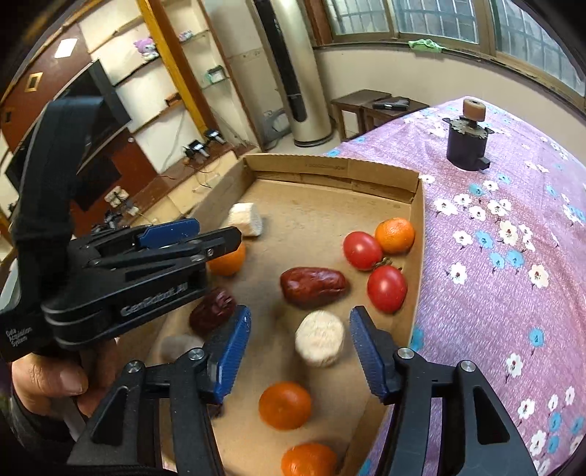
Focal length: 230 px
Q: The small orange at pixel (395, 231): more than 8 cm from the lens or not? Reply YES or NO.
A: YES.
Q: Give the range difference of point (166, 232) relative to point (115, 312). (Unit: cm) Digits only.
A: 9.7
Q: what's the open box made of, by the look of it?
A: brown cardboard
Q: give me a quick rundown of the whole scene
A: A black two-fingered gripper is reaching into an open cardboard box holding small oranges, red tomato-like items, dark wrinkled dates and a few pale pieces. The box sits beside a purple cloth with white and blue flowers, with a small black cylindrical object farther back on it. A hand is visible at the left, and there are shelves, a stool and windows in the background.
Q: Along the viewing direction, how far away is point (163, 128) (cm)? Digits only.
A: 140.7
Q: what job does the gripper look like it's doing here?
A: picking up small food items
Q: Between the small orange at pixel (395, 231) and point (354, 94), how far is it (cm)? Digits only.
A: 155.0
